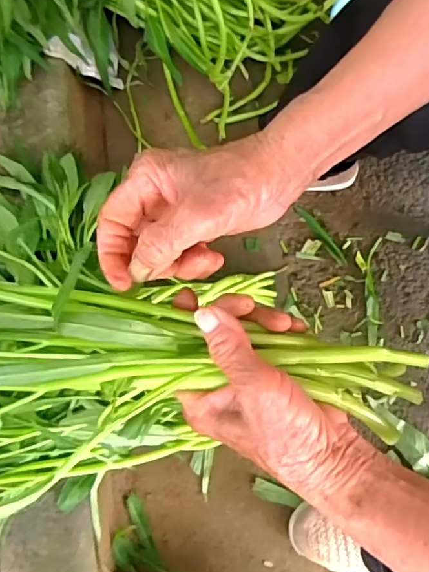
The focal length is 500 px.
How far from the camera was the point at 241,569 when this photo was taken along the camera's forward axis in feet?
2.210

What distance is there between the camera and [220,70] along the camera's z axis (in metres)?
0.742

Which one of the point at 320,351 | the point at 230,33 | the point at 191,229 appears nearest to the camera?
the point at 191,229

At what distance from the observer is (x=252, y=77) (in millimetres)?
780

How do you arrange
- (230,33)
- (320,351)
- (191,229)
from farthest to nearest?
(230,33)
(320,351)
(191,229)

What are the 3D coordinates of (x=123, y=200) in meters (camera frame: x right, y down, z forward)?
(-0.047, -0.050, 0.274)

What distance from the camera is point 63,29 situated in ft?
2.119

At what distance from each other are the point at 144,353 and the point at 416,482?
0.158m

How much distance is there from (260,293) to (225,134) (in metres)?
0.248

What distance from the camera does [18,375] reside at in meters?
0.288

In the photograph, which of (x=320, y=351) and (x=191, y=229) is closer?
(x=191, y=229)

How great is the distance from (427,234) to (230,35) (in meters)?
0.431

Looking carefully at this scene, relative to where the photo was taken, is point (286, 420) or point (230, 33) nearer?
point (286, 420)

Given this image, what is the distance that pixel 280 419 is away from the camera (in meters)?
0.251

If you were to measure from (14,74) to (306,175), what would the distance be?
51.1 cm

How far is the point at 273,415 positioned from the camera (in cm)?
25.1

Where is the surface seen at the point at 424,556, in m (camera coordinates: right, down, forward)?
(0.096, 0.119, 0.229)

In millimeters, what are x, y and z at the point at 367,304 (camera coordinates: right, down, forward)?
(224, 20, 696)

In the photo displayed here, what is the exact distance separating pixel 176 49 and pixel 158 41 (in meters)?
0.042

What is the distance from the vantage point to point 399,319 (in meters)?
0.688

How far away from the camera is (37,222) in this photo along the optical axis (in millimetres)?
580

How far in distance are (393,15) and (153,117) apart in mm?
587
